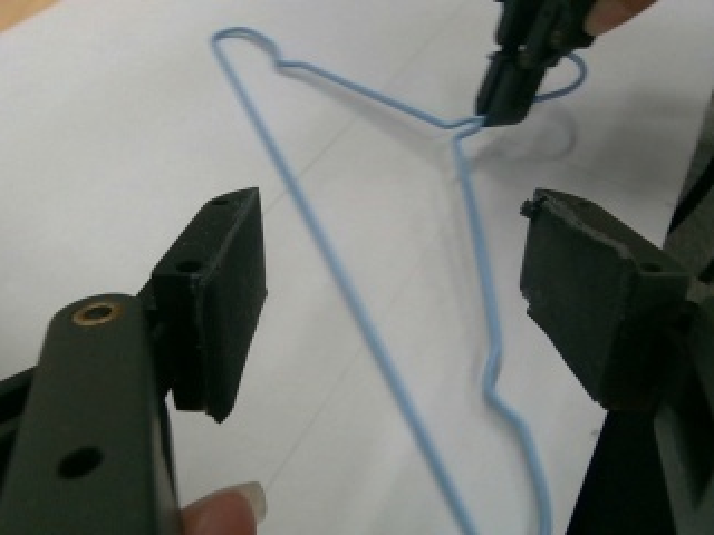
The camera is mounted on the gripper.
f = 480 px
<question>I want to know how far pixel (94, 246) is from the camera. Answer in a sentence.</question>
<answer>From the lens, pixel (94, 246) is about 0.262 m away.</answer>
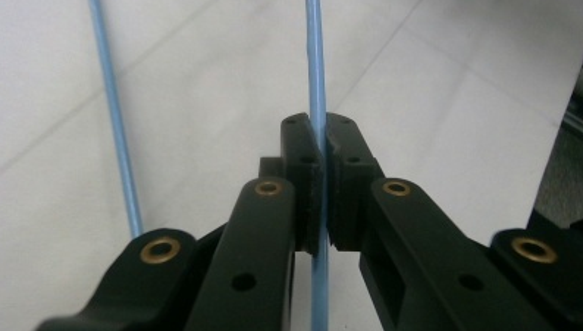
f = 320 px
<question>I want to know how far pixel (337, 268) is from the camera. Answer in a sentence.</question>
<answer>From the lens, pixel (337, 268) is about 0.130 m away.</answer>
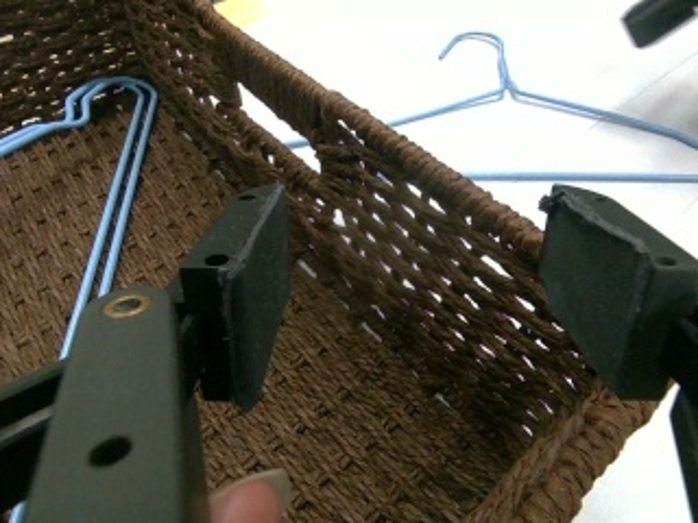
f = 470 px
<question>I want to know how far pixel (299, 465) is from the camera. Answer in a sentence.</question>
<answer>From the lens, pixel (299, 465) is about 0.204 m away.</answer>
